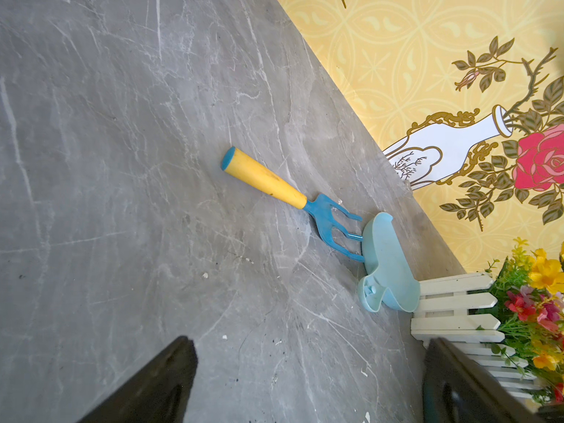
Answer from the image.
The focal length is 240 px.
Q1. Judging sizes from this photo as if everything were the same distance away, would you overestimate or underestimate the size of the light blue dustpan seen at (x=386, y=266) relative to the yellow-handled blue fork seen at (x=280, y=187)?
A1. underestimate

Q2. If the frame were rotated by one half-turn, where would the light blue dustpan seen at (x=386, y=266) sit relative to the yellow-handled blue fork seen at (x=280, y=187), right or left?
A2. left

Q3. A guess about which side of the yellow-handled blue fork seen at (x=280, y=187) the light blue dustpan seen at (x=386, y=266) is on turned out correct. Which side was guessed, left or right?
A3. right

Q4. Scanning upward from the bottom edge of the image, which of the yellow-handled blue fork seen at (x=280, y=187) or the white picket fence seen at (x=454, y=303) do you hit first?
A4. the white picket fence

Q5. Is the left half of the image free of the white picket fence seen at (x=454, y=303)?
A5. yes

Q6. First claim: the yellow-handled blue fork seen at (x=280, y=187) is nearer the camera than the light blue dustpan seen at (x=386, y=266). Second claim: the light blue dustpan seen at (x=386, y=266) is nearer the camera than the yellow-handled blue fork seen at (x=280, y=187). Which is true, the second claim or the first claim?
A6. the first claim

